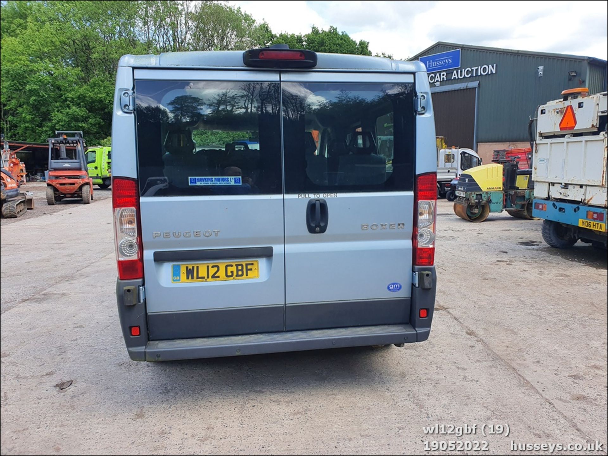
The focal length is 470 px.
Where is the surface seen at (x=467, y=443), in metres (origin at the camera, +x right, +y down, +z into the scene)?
(1.02, 1.34, 2.92)

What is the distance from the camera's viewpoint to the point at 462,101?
1029 inches

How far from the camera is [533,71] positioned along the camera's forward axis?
2366cm

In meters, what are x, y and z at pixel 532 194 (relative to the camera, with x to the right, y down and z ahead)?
(6.05, -0.88, 12.41)

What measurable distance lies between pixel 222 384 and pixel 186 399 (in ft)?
1.05

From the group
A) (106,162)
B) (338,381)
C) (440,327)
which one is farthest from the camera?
(106,162)

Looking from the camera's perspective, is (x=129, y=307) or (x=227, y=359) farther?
(x=227, y=359)

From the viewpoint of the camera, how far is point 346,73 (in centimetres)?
329

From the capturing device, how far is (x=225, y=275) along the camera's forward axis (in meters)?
3.24

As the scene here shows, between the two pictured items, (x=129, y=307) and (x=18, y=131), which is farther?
(x=18, y=131)

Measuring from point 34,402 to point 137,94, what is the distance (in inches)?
91.8

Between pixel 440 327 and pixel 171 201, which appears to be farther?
pixel 440 327

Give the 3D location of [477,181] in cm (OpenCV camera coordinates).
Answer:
(472, -127, 1275)

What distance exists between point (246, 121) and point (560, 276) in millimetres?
5816

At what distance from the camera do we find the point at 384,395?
11.6ft

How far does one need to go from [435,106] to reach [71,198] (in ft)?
67.4

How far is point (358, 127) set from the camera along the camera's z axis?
10.9ft

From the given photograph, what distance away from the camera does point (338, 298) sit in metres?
3.42

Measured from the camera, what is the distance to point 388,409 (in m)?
3.31

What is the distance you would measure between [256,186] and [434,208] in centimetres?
130

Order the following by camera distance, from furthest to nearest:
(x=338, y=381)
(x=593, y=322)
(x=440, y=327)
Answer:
(x=440, y=327), (x=338, y=381), (x=593, y=322)

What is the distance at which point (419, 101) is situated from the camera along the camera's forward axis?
11.1 ft

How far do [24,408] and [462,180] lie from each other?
12.1 metres
